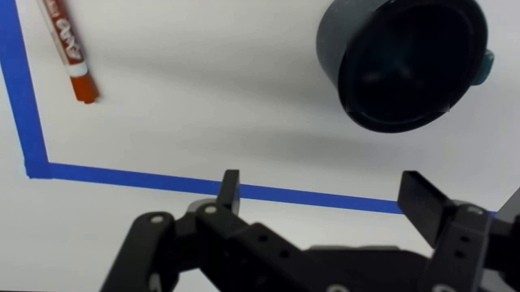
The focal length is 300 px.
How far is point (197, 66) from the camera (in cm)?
28.2
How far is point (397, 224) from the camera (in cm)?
43.4
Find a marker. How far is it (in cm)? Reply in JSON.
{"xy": [67, 40], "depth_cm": 25.7}
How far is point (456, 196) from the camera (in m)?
0.410
